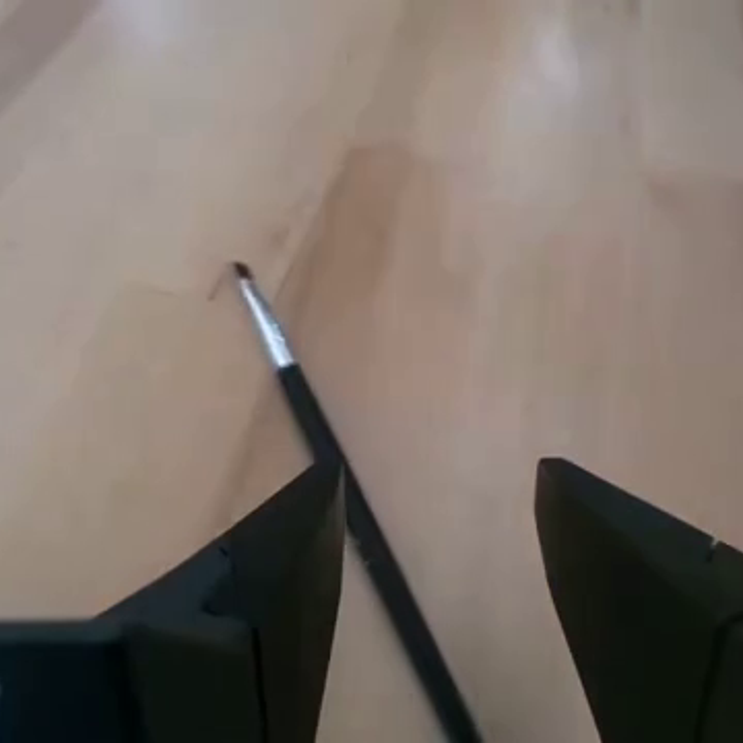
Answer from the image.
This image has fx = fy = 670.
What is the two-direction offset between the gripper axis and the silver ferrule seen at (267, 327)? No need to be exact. It needs 4 centimetres to the left and 1 centimetre up.
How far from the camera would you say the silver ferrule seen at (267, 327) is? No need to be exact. Its depth is about 17 centimetres.
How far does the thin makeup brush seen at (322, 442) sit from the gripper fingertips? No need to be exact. Around 5 centimetres, I'd say.
